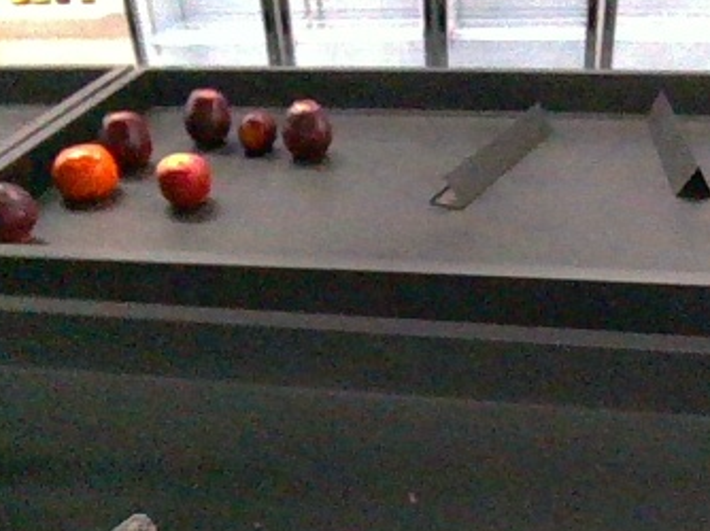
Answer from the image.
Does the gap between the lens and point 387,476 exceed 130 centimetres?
no
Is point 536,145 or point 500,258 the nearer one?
point 500,258
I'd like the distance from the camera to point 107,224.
118.8 centimetres
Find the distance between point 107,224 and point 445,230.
45.6 centimetres
